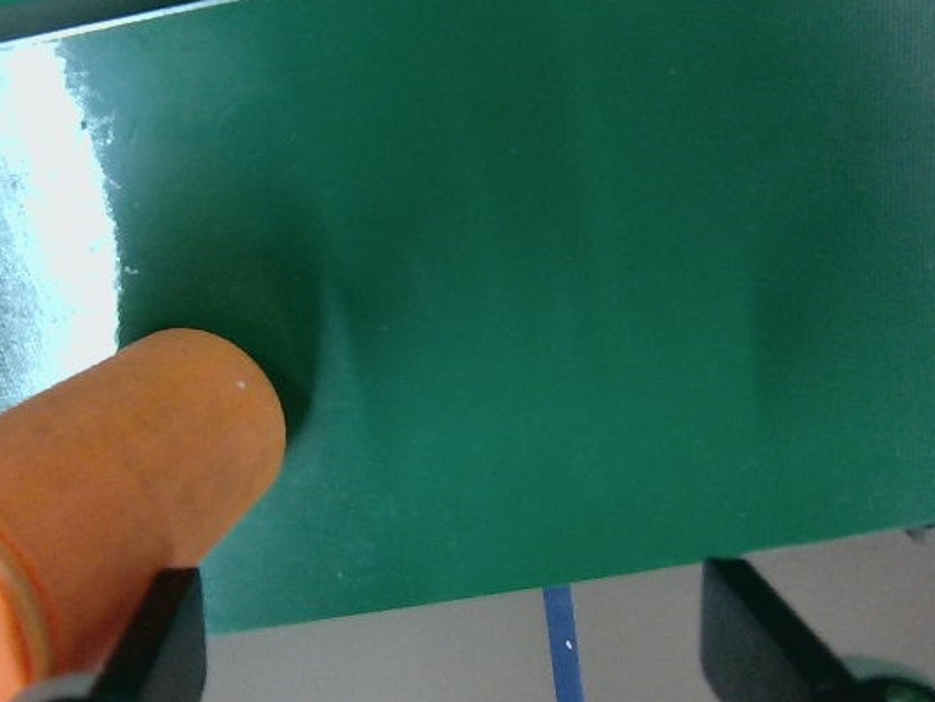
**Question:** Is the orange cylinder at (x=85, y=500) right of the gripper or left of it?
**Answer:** It's left for the orange cylinder at (x=85, y=500).

